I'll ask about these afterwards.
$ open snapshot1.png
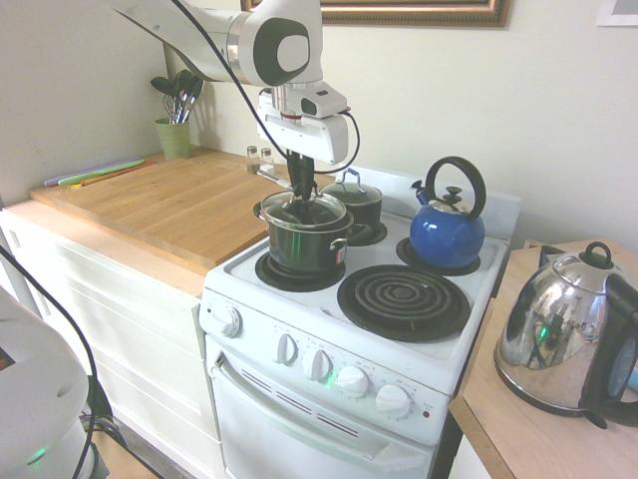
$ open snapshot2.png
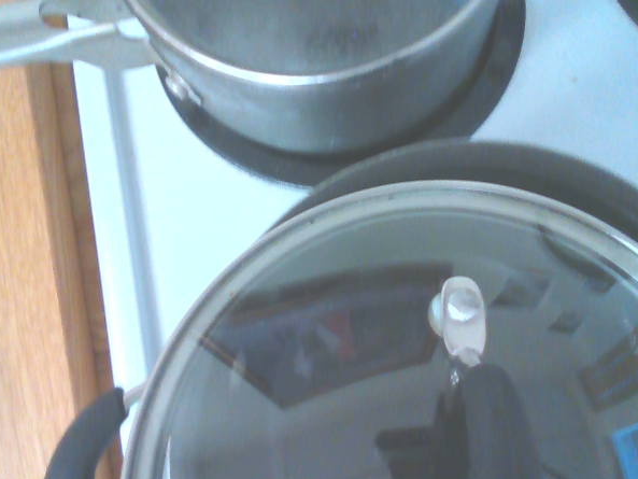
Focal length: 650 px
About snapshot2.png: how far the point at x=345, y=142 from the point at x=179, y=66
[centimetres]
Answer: about 8.2 centimetres
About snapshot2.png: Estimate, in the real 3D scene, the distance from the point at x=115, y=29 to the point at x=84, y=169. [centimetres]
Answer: about 8.7 centimetres
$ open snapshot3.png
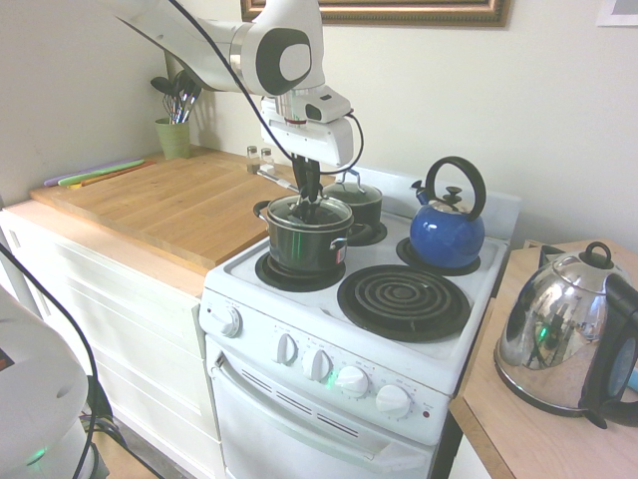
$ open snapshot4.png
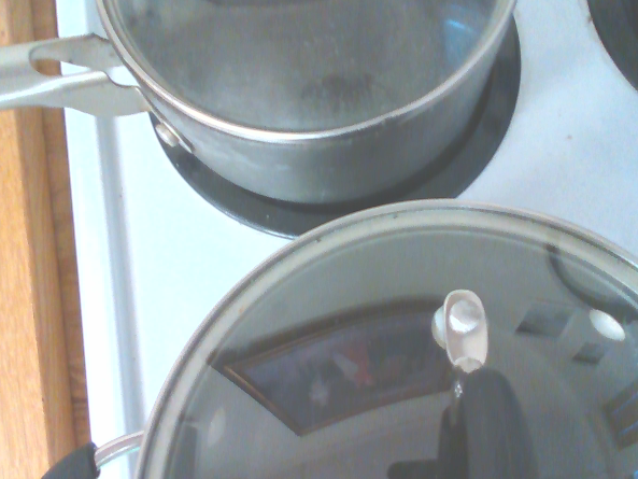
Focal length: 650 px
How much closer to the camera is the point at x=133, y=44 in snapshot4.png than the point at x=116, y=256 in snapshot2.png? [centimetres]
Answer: 7.5 centimetres
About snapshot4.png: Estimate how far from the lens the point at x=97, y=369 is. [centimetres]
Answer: about 31.3 centimetres
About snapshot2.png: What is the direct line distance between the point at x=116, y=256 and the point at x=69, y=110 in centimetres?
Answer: about 8.4 centimetres
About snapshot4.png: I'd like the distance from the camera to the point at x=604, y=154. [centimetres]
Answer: about 32.9 centimetres
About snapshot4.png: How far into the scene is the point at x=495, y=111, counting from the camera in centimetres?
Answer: about 33.4 centimetres
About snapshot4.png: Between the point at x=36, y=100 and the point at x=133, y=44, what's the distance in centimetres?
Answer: about 4.7 centimetres
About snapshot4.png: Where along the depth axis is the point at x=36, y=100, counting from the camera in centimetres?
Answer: about 26.3 centimetres
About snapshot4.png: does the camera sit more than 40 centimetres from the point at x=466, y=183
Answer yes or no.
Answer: no
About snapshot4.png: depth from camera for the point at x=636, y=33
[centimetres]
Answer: about 33.4 centimetres
